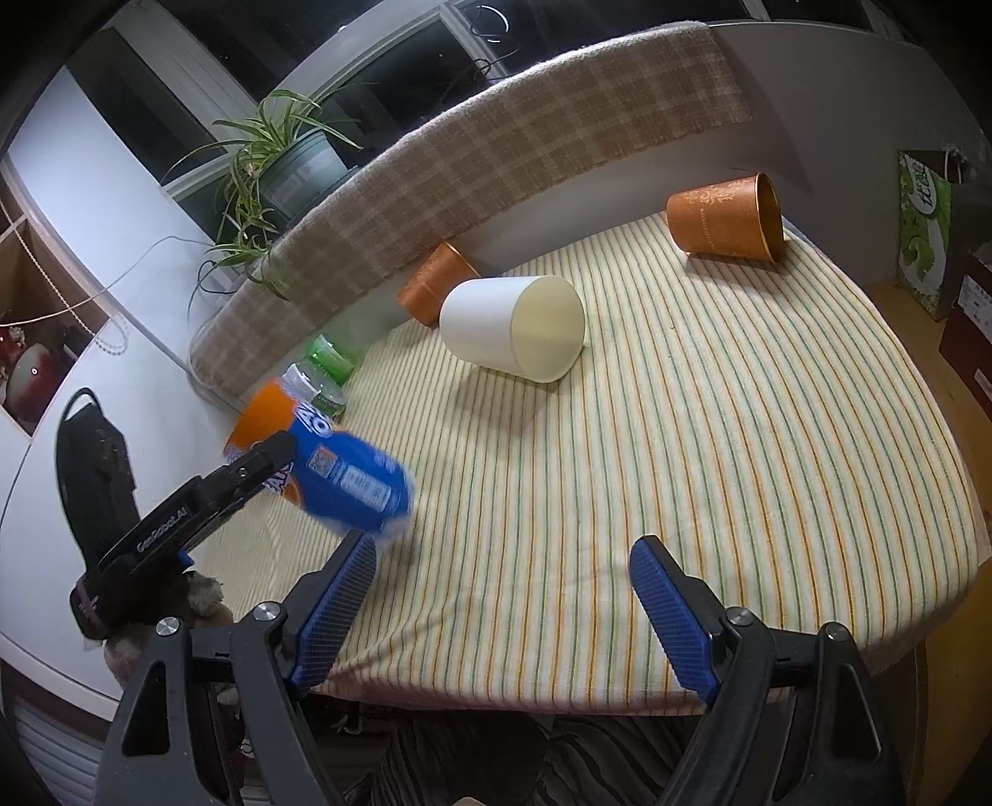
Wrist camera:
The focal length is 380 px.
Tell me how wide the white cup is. 6.5 centimetres
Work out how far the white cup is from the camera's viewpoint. 23.0 centimetres
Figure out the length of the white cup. 11.0 centimetres
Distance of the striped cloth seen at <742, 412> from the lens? 18.2 centimetres
